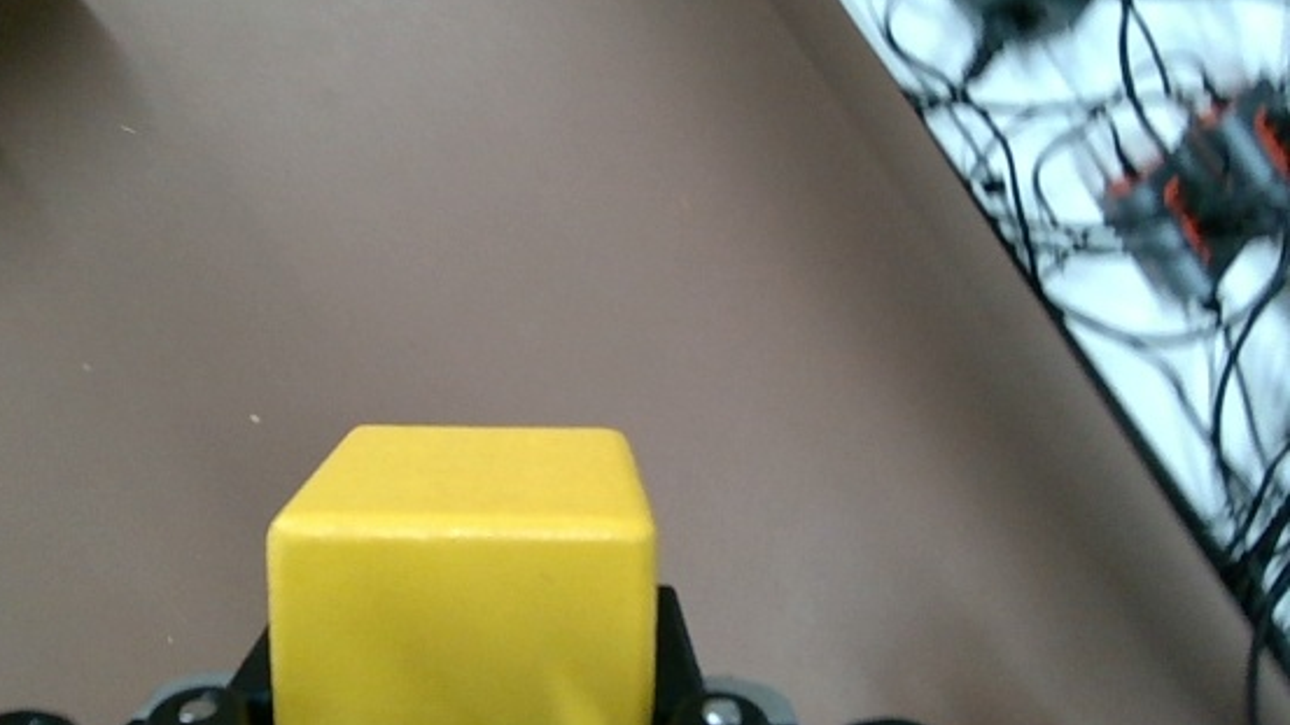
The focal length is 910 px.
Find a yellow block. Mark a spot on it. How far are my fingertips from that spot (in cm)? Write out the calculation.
Where the fingertips would meet: at (490, 635), depth ≈ 16.4 cm
Yellow block: at (463, 572), depth ≈ 11.7 cm
Ahead = object depth − fingertip depth = 11.7 − 16.4 = -4.7 cm
Right of the fingertips ≈ 0.0 cm
Down from the fingertips ≈ -2.5 cm
Distance = √(ahead² + right² + down²) = √((-4.7)² + 0.0² + (-2.5)²) = 5.3 cm
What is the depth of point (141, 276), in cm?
57.6
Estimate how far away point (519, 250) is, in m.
0.600
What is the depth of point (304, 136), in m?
0.586
